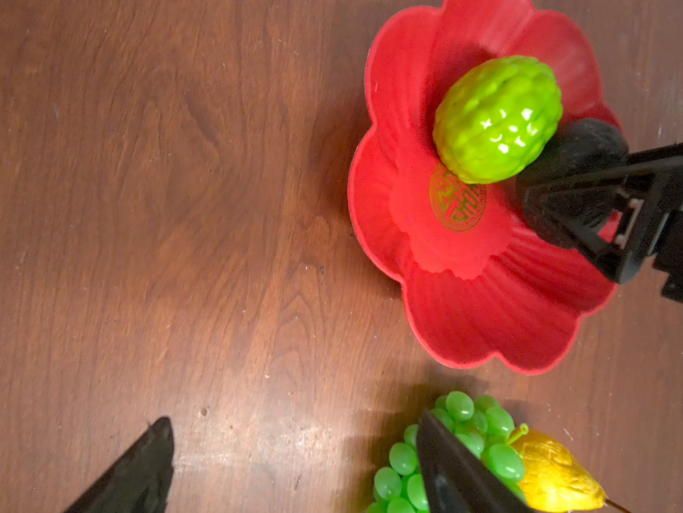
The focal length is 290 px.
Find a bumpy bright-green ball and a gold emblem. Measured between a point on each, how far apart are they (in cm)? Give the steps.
Bumpy bright-green ball: at (497, 121), depth ~ 18.5 cm
Gold emblem: at (458, 202), depth ~ 24.2 cm
Gap in the image plane ~ 3.9 cm
Depth gap = 24.2 - 18.5 = 5.7 cm
Straight-line distance = sqrt(gap in the image plane**2 + depth gap**2) = sqrt(3.9**2 + 5.7**2) = 6.9 cm
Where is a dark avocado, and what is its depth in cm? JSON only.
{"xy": [582, 148], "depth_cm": 20.1}
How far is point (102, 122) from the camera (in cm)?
16.8
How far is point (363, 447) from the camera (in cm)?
21.8
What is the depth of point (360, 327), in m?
0.217
